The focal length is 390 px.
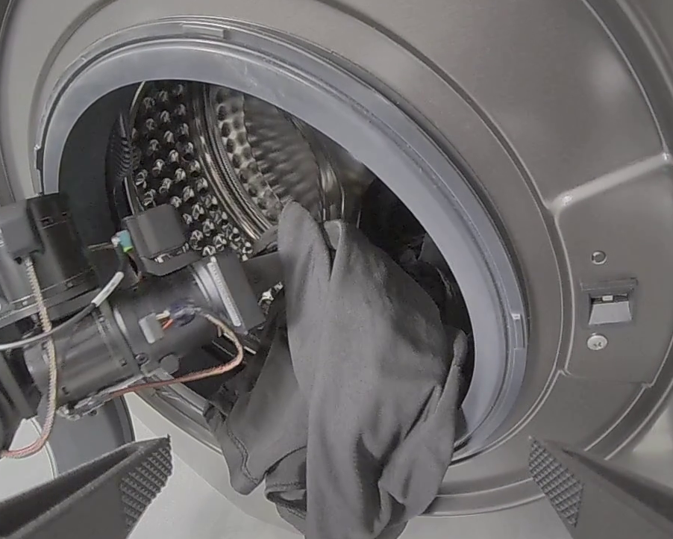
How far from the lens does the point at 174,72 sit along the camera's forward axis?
0.429ft

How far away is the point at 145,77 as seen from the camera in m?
0.136

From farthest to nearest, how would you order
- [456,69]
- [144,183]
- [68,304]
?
1. [144,183]
2. [68,304]
3. [456,69]

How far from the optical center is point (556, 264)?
129 millimetres

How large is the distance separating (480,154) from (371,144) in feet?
0.116

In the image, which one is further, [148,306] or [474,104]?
[148,306]

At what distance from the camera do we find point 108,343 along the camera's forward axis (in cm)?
19.6

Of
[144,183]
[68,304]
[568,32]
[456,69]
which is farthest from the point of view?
[144,183]

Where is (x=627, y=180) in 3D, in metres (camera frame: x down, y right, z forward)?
(-0.026, 0.089, 0.100)

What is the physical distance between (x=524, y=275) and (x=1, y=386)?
273 mm

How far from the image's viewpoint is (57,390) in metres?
0.185

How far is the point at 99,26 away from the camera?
0.442 feet

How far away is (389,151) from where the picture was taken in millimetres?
121

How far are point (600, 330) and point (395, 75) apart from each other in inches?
4.91

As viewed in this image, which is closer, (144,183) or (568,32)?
(568,32)

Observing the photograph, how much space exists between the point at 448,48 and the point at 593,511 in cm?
12.3

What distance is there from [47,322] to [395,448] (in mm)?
206

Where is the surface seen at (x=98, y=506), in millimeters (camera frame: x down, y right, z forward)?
(50, -49, 66)

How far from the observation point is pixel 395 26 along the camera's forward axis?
0.101 meters

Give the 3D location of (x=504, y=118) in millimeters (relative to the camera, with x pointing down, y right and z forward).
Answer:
(-45, 51, 106)

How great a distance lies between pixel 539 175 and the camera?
0.113 meters

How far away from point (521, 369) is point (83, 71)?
24.3 cm

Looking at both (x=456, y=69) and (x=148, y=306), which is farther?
(x=148, y=306)
